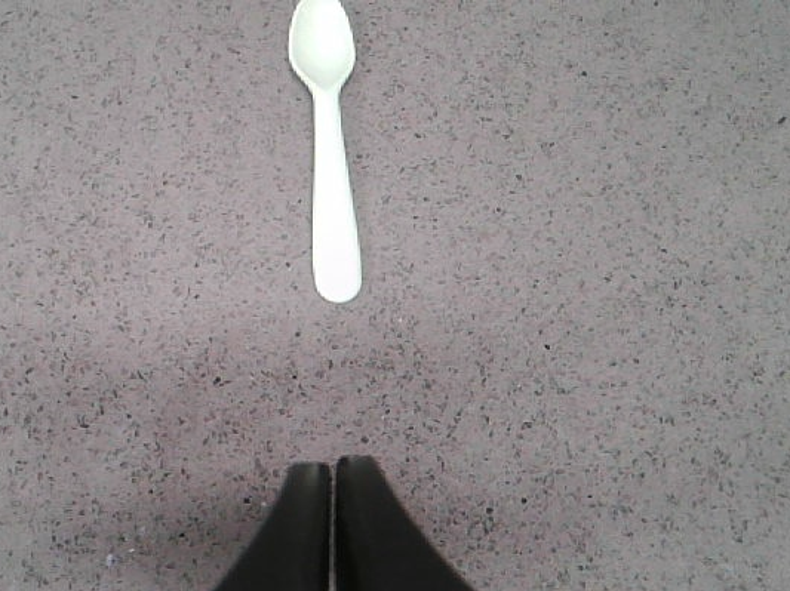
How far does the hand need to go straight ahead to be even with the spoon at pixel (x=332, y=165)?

9.4 inches

